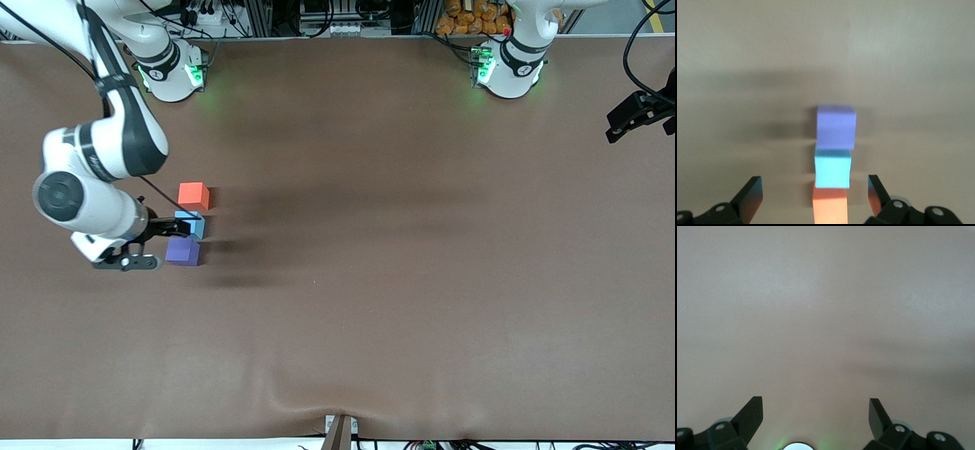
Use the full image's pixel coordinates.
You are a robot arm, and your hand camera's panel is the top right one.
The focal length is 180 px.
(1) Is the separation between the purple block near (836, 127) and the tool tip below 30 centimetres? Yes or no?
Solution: yes
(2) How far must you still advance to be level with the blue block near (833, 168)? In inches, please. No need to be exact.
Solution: About 5 inches, forward only.
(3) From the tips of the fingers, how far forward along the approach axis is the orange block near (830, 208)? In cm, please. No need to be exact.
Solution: Close to 15 centimetres.
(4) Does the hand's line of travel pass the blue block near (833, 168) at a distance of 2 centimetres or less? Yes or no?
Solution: no
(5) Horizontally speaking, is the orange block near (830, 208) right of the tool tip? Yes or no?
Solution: yes
